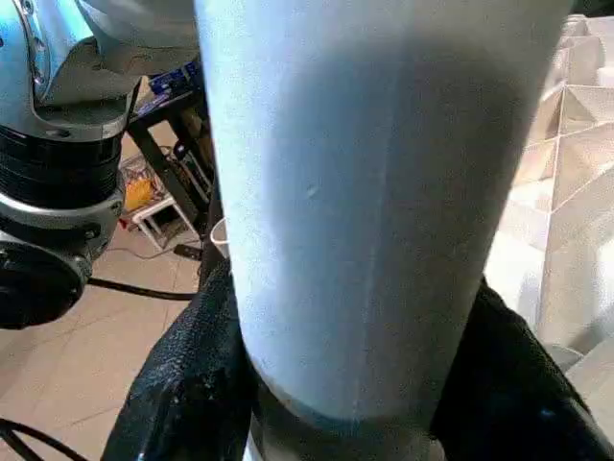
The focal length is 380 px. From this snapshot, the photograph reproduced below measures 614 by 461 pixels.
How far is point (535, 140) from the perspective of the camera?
374 millimetres

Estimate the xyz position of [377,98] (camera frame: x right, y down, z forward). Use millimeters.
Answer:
(8, -15, 41)

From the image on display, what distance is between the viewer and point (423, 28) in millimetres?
38

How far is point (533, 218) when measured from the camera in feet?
0.940

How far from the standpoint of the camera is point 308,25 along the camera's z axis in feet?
0.127

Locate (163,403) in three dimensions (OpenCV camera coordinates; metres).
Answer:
(-0.022, 0.026, 0.058)

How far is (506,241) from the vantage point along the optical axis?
0.285m

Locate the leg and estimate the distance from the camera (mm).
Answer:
(373, 193), 47 mm

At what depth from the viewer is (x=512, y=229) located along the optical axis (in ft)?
0.955

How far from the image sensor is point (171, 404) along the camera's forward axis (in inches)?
2.28

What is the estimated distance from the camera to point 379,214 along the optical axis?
48mm

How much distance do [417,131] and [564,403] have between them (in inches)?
1.95

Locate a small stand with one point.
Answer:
(157, 206)
